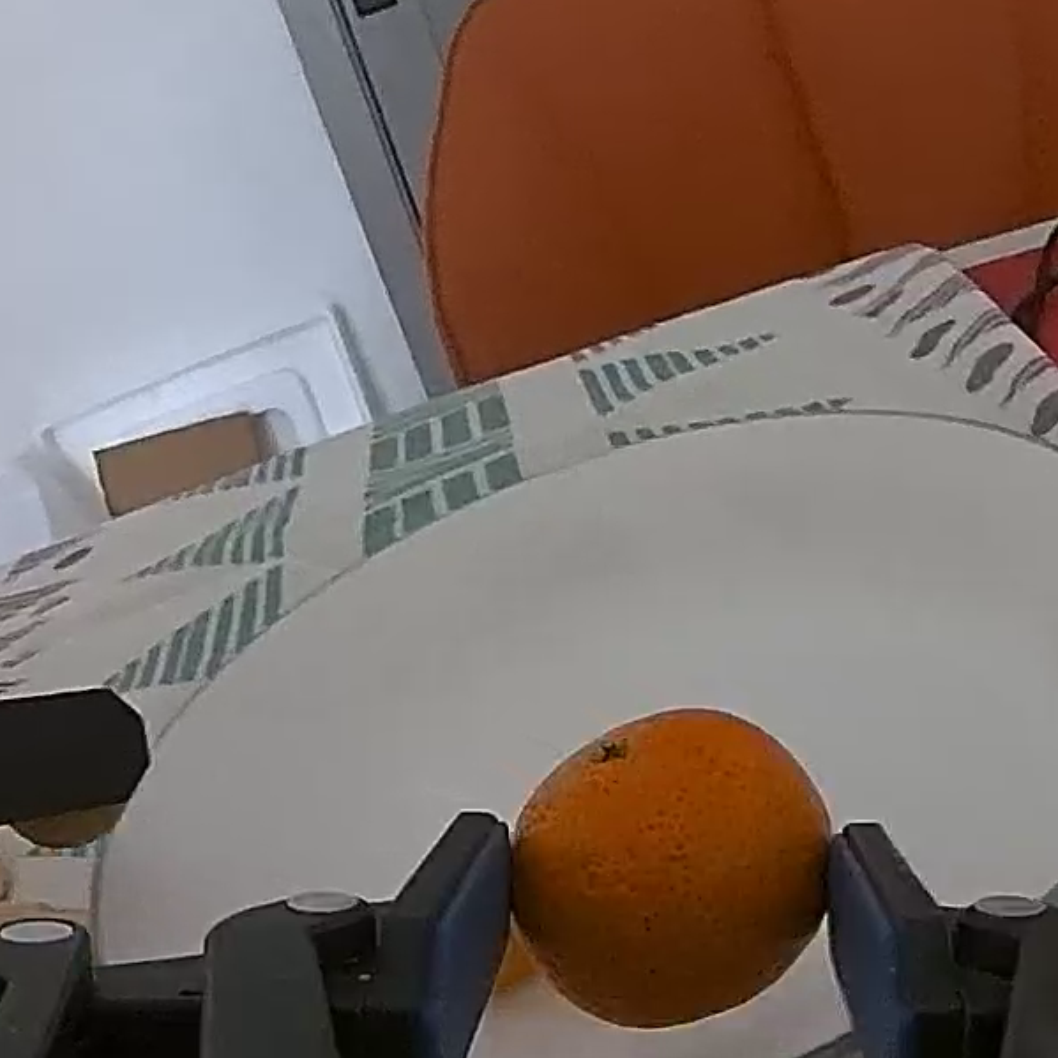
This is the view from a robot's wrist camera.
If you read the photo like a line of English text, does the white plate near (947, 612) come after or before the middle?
After
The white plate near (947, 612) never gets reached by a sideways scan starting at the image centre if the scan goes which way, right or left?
Left
